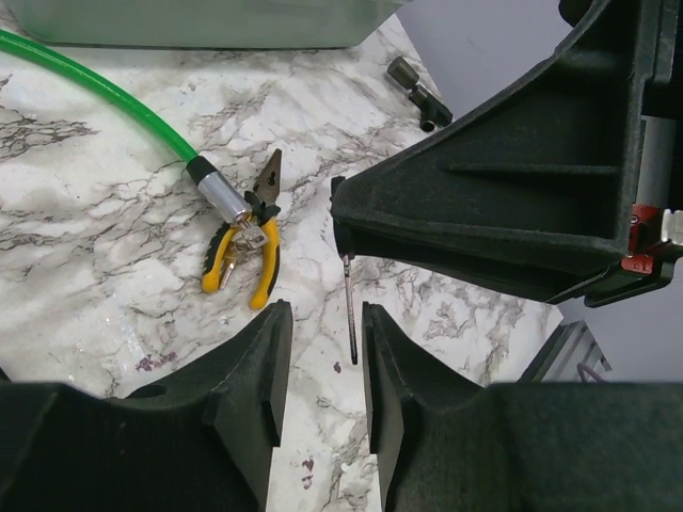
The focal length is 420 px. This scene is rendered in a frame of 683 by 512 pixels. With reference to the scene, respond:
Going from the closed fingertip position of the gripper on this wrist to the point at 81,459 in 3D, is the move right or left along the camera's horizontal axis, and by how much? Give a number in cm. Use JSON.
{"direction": "left", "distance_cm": 1.6}

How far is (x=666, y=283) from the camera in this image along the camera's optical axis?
11.1cm

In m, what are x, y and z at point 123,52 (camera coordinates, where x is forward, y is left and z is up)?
(0.336, 0.180, 0.169)

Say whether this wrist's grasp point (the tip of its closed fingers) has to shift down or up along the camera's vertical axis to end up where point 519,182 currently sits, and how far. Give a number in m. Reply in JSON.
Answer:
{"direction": "up", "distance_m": 0.042}

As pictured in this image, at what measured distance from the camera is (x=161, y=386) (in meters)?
0.077

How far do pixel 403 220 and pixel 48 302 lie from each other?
0.740 feet

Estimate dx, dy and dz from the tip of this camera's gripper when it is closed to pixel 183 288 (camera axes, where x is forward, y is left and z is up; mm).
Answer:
(145, 107, 0)

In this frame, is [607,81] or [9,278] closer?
[607,81]

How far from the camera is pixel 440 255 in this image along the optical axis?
0.488 feet

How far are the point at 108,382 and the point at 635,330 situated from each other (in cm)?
70.7

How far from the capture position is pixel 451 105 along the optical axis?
70.7cm

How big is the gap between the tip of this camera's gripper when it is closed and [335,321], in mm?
223

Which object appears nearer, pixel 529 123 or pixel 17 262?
pixel 529 123

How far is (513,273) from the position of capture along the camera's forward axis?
0.477 ft

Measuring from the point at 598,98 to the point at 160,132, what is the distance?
293 mm

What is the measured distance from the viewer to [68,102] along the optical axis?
11.51 inches

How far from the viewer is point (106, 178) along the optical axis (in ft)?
0.948

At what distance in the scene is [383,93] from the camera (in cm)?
57.8

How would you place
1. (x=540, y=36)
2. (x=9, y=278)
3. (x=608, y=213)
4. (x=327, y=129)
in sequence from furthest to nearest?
(x=540, y=36)
(x=327, y=129)
(x=9, y=278)
(x=608, y=213)

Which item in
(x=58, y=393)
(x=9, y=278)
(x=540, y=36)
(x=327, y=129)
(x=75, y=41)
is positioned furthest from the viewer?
(x=540, y=36)

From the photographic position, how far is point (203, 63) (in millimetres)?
387

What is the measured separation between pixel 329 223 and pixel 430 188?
288mm

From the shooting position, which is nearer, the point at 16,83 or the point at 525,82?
the point at 525,82

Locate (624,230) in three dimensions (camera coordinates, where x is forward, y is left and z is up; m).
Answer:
(0.102, -0.069, 0.007)

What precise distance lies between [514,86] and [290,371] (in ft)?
0.847

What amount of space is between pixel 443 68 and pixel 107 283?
25.00 inches

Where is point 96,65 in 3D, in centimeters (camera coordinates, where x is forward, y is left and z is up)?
(31.7, 19.1, 15.0)
